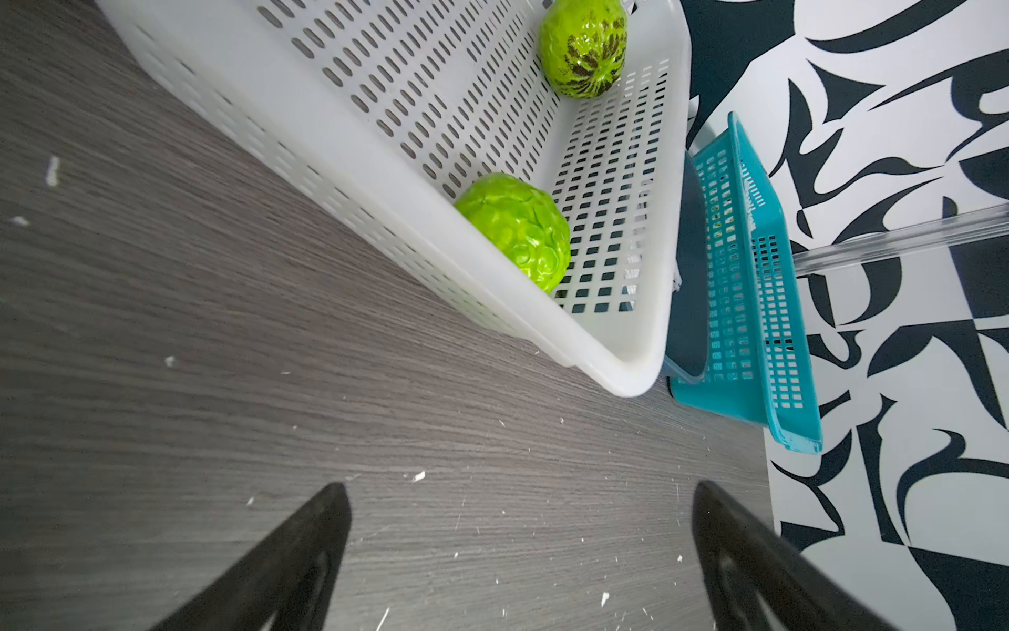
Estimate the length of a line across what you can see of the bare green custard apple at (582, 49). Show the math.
True span ≈ 7.1 cm
Edge pixels: (539, 49), (625, 49)
Span in pixels = 625 - 539 = 86 px
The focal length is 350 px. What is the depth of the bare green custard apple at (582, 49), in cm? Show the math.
Depth = focal length · true span / span in pixels = 350 · 7.1 / 86 = 28.9 cm
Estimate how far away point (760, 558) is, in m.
0.070
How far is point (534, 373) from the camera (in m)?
0.259
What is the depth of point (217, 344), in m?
0.137
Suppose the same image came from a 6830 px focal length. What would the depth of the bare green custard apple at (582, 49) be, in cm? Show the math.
Depth = focal length · true span / span in pixels = 6830 · 7.1 / 86 = 563.9 cm
